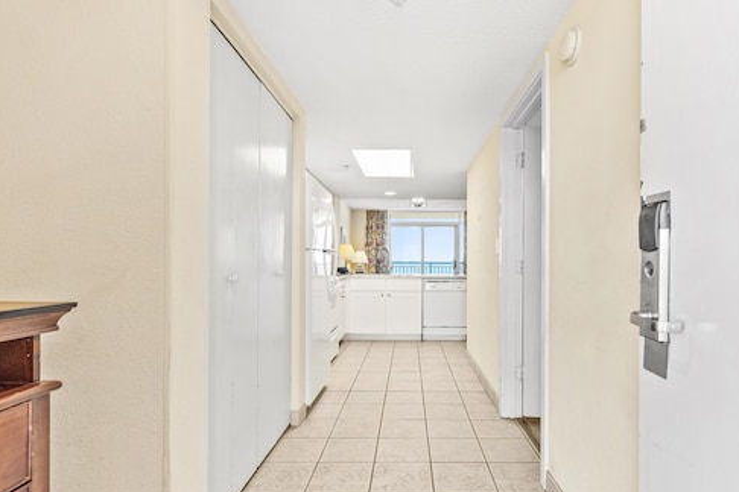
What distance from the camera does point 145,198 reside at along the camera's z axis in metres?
1.35

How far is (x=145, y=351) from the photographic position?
52.2 inches

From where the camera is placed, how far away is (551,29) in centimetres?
188

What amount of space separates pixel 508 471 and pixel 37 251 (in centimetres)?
221

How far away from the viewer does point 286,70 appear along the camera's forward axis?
95.5 inches

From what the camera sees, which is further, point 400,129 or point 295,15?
point 400,129

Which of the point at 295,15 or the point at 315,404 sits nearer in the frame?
the point at 295,15

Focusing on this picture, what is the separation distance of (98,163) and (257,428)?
4.76 ft

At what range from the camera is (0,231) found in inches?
54.9

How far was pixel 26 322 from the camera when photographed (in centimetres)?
102

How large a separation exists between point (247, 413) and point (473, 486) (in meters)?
1.15

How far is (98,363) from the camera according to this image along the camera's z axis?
4.40 feet

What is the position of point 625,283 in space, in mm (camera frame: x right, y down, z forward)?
(793, 115, 1212)

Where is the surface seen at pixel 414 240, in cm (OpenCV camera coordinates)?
(86, -9, 765)

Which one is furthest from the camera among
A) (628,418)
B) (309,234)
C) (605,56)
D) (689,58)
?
(309,234)

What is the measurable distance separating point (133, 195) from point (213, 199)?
349 mm

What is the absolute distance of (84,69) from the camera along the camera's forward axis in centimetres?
139

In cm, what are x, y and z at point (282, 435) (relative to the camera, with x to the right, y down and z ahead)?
(-53, 118, 262)

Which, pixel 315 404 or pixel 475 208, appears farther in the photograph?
pixel 475 208

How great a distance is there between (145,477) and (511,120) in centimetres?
267

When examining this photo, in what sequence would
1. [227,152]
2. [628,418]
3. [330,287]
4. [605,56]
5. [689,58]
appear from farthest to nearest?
1. [330,287]
2. [227,152]
3. [605,56]
4. [628,418]
5. [689,58]

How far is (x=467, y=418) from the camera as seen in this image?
2.87 m

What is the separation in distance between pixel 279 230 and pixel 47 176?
4.02 feet
